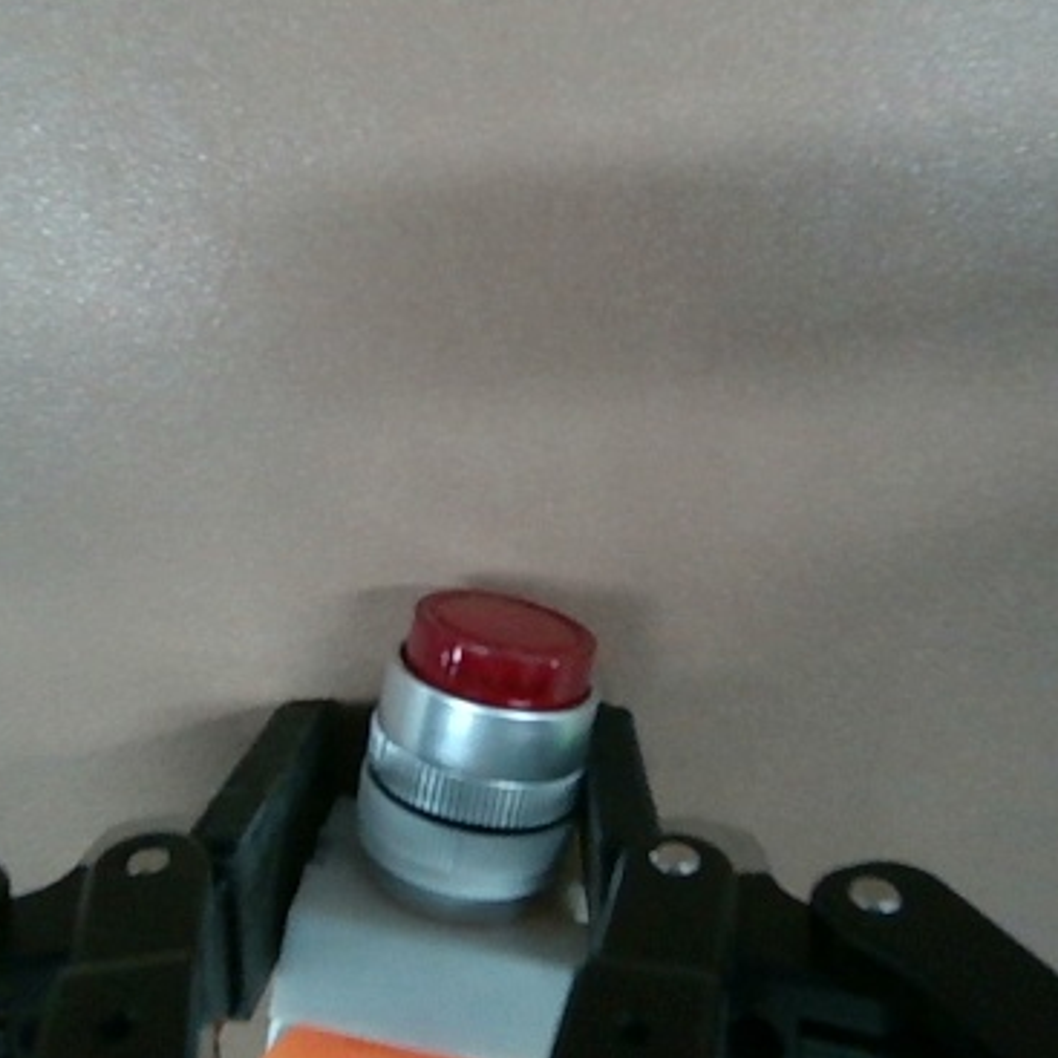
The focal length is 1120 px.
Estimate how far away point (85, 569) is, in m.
0.153
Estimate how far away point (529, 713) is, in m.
0.132
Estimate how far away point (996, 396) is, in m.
0.153
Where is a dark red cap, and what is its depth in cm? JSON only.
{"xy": [485, 647], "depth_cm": 13.3}
